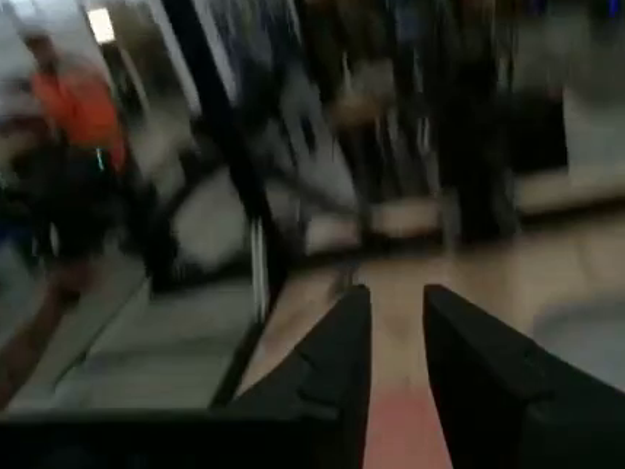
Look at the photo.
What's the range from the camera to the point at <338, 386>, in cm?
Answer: 6.2
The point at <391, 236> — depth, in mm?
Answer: 820
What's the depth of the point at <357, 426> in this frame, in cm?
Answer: 7.7
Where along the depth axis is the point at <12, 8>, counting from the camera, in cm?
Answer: 253.6
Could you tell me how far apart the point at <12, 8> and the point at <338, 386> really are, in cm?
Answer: 314.1
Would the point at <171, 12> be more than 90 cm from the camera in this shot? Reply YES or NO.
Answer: NO
